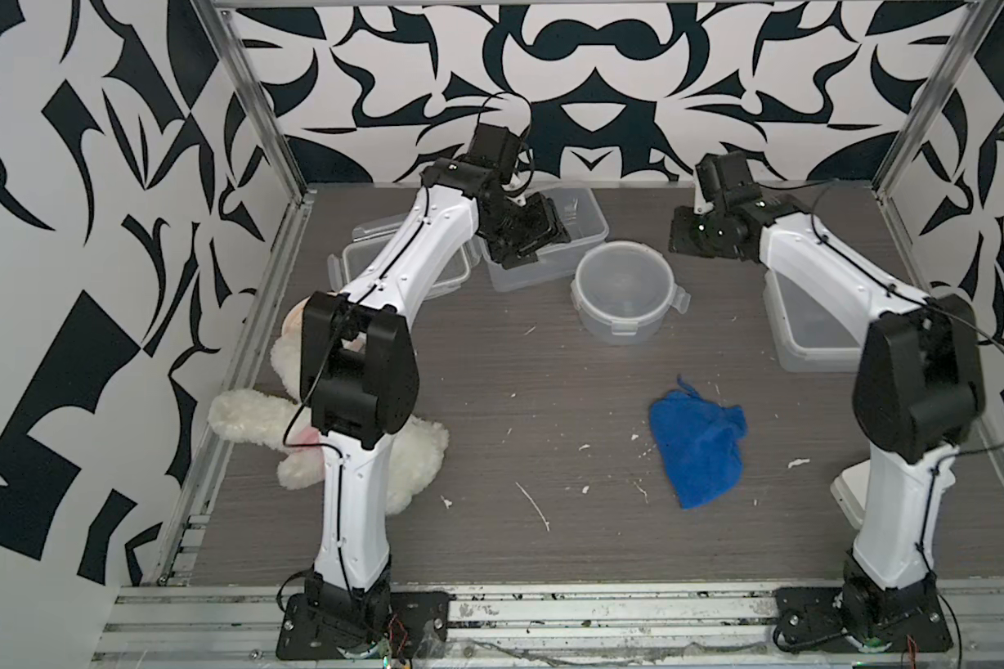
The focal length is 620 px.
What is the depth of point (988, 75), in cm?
98.5
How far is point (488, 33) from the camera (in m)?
1.02
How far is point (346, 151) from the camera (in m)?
1.21
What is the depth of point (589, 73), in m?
1.09
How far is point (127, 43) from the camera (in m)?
0.80
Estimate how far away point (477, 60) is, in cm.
106.0
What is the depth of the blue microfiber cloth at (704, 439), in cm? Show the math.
Opposite edges: (686, 385), (722, 493)
Physical size: about 16.3 cm
Size in pixels = sqrt((722 - 686)^2 + (493 - 385)^2) = 114 px
Depth = focal length * physical size / size in pixels = 620 * 16.3 / 114 = 88.6 cm
